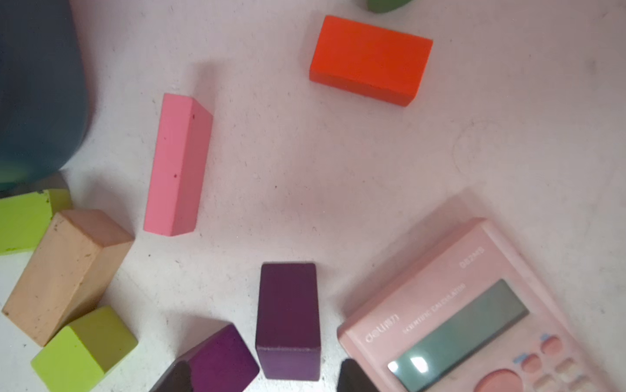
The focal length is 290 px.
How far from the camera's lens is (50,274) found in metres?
0.12

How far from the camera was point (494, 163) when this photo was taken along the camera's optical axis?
0.526ft

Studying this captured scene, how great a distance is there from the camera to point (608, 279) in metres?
0.16

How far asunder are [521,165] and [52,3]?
9.56 inches

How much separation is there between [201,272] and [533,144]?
177mm

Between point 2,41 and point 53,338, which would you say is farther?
point 53,338

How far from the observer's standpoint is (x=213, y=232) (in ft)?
0.51

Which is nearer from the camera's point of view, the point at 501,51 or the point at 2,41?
the point at 2,41

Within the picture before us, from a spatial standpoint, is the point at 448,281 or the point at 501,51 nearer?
the point at 448,281

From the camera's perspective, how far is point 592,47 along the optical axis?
0.533ft

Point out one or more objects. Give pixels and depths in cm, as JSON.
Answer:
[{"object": "darker brick", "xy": [286, 321], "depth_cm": 13.4}, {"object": "pink calculator", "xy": [493, 357], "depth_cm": 14.4}]

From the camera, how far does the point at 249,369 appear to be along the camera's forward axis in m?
0.15

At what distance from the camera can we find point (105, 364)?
0.420 ft

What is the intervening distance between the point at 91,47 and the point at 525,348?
264 millimetres

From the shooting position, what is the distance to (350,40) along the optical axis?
0.477 ft

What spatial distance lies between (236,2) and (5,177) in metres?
0.14

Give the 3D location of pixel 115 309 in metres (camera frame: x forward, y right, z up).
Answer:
(0.153, -0.117, -0.063)

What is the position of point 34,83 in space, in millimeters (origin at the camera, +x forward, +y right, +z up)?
(108, -119, 45)
